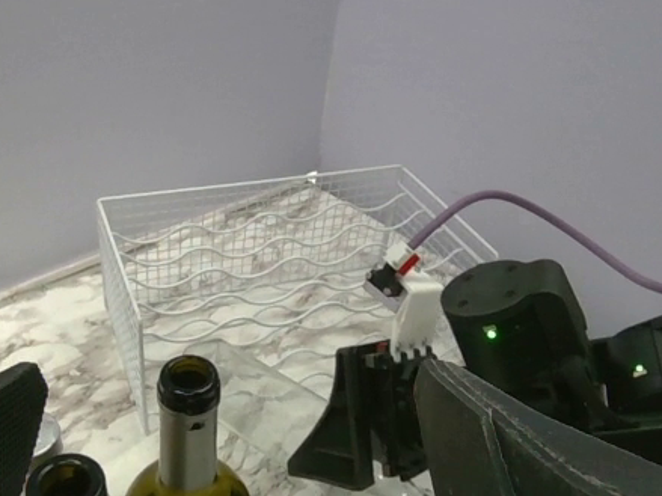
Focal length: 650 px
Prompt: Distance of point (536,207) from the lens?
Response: Approximately 33.6 inches.

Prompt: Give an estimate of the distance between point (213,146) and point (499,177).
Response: Approximately 15.3 inches.

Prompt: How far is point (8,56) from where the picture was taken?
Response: Approximately 25.3 inches.

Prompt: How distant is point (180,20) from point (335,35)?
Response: Approximately 11.5 inches.

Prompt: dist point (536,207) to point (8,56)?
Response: Approximately 25.0 inches.

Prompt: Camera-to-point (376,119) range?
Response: Approximately 39.4 inches.

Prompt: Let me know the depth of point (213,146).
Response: Approximately 36.1 inches.

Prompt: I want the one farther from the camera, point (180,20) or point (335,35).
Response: Point (335,35).

